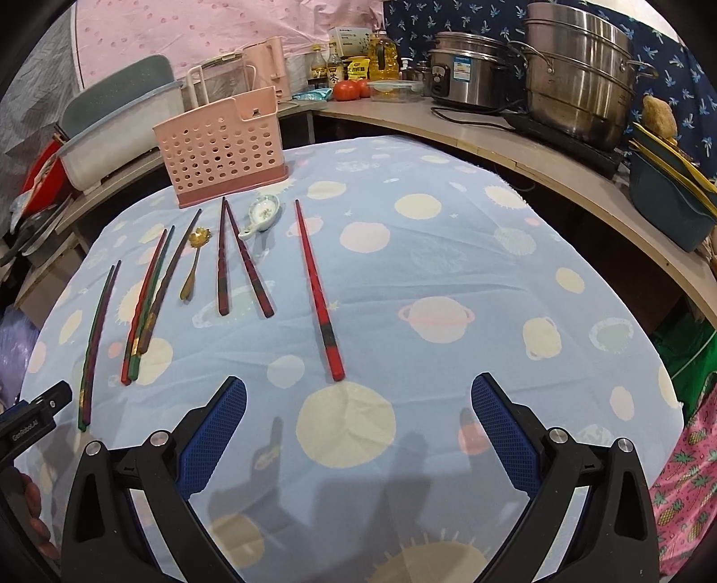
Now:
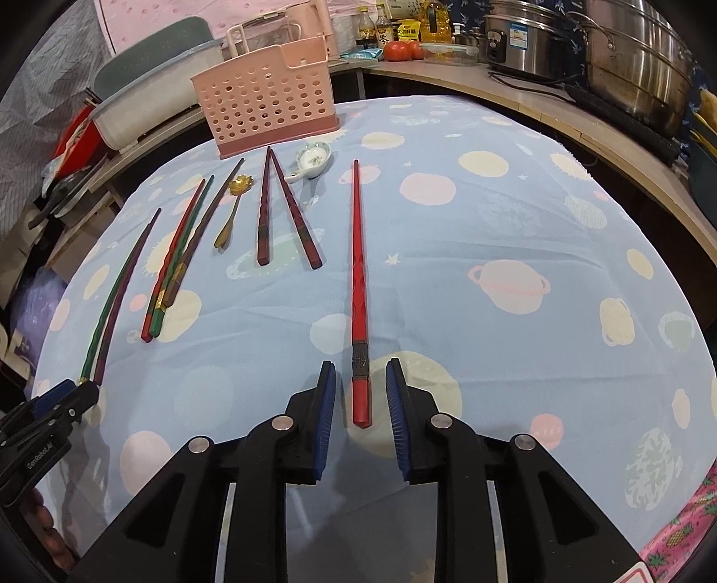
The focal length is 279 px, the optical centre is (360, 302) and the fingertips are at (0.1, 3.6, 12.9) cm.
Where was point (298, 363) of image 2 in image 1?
[257, 400]
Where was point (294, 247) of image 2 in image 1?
[249, 298]
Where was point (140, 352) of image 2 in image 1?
[122, 394]
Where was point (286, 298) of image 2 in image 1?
[245, 343]
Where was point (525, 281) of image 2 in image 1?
[450, 314]
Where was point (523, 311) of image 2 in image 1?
[448, 340]
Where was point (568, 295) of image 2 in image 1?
[492, 321]
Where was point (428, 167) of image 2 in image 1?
[366, 214]
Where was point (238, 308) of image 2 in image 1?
[204, 353]
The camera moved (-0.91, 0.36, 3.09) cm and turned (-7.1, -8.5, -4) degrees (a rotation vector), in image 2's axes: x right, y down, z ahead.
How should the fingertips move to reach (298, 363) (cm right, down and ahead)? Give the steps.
Match in image 1: (257, 400)
Lens distortion: too large to triangulate
Estimated depth ≈ 13.6 cm
Right of the camera ≈ -3.2 cm
Down from the camera ≈ 3.1 cm
Offset = (right, down, depth) - fingertips = (-3.2, 3.1, 13.6) - (0.1, 3.6, 12.9) = (-3.3, -0.5, 0.7) cm
Is that point where the fingertips would close? maybe
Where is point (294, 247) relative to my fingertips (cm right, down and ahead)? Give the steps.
Match in image 1: (249, 298)
Lens distortion: too large to triangulate
Estimated depth ≈ 18.9 cm
Right of the camera = (x - centre x) · depth / focal length = (294 - 360) · 18.9 / 279 = -4.5 cm
Down from the camera = (y - centre y) · depth / focal length = (247 - 302) · 18.9 / 279 = -3.7 cm
Offset = (right, down, depth) - fingertips = (-4.5, -3.7, 18.9) - (0.1, 3.6, 12.9) = (-4.6, -7.3, 6.0) cm
Is that point where the fingertips would close? no
